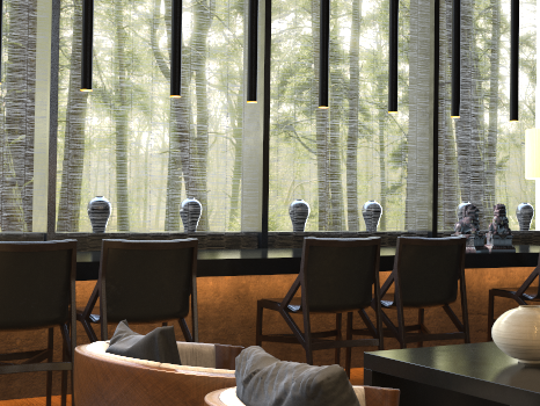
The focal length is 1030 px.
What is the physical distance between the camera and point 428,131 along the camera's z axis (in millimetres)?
8048

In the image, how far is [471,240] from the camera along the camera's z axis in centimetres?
636

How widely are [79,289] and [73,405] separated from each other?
98 centimetres

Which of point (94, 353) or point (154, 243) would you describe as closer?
point (94, 353)

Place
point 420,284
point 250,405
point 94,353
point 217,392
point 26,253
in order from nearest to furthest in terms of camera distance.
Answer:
point 250,405 < point 217,392 < point 94,353 < point 26,253 < point 420,284

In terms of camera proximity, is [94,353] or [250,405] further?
[94,353]

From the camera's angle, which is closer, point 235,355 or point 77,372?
point 77,372

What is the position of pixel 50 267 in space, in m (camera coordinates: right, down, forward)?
(-0.95, 0.28, 4.62)

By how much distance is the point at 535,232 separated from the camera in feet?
28.2

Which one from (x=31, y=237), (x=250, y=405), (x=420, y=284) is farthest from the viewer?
(x=31, y=237)

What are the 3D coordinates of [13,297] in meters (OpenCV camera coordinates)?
(-1.10, 0.40, 4.57)

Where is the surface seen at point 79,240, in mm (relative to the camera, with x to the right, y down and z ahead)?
(-1216, 240, 6783)

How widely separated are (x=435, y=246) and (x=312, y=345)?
35.5 inches

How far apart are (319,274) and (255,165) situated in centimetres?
221

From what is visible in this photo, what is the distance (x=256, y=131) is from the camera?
7.35m

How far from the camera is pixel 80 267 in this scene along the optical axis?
5129mm

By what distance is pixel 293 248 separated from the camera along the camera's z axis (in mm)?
6762

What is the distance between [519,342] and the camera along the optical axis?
297cm

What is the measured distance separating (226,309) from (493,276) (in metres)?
1.94

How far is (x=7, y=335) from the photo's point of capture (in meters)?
5.31

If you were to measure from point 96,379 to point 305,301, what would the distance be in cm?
262

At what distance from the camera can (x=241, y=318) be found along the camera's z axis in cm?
590

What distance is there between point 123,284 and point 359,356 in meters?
1.99
